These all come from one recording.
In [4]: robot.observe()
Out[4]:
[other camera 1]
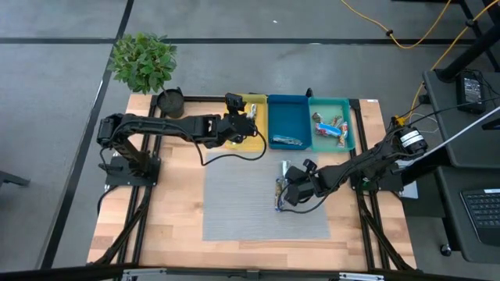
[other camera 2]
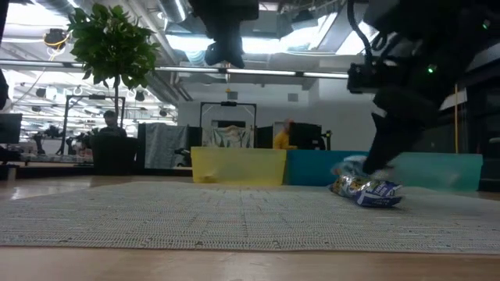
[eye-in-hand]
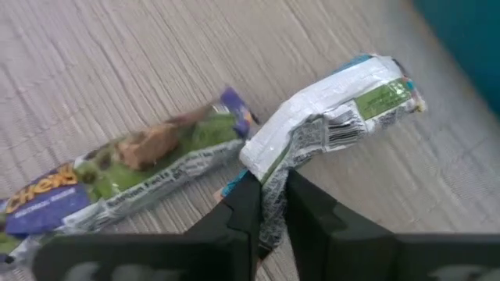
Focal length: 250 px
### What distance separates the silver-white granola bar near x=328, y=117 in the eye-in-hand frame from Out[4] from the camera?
9.4 cm

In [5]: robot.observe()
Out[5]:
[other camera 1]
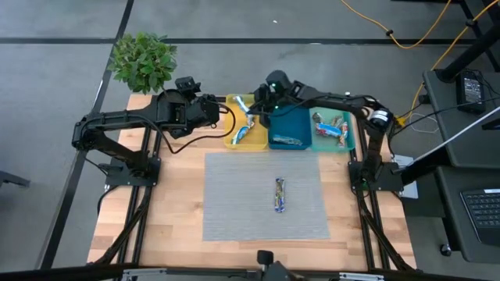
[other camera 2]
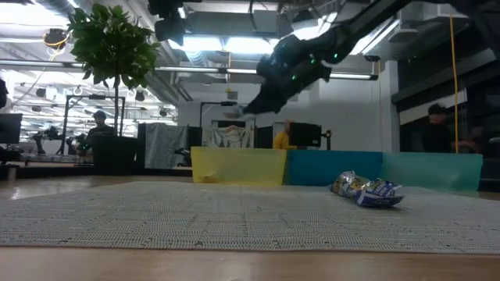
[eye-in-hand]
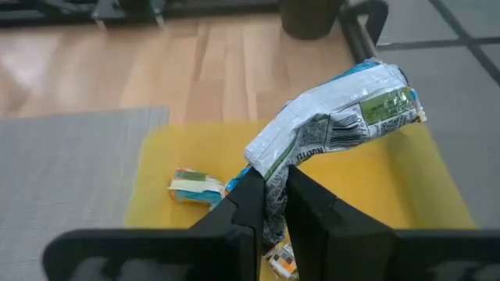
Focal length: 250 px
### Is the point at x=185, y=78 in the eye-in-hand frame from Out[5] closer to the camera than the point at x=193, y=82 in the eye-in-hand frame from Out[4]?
no

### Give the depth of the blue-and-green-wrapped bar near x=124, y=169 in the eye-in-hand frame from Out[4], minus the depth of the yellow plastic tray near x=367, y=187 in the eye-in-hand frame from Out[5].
-15.8 cm

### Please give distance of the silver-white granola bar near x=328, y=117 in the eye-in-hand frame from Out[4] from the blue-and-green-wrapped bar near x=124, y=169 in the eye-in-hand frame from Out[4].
8.2 cm

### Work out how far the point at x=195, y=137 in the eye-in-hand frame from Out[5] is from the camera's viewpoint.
30.6 cm

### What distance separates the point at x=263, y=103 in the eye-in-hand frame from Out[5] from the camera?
33.5 cm

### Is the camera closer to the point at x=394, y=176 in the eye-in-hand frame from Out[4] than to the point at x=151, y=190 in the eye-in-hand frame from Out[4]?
no

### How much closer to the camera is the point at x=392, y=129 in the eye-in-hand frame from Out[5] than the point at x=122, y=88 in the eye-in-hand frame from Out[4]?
3.4 cm

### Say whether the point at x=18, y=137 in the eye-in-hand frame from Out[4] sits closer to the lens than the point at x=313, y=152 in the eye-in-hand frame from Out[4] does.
no

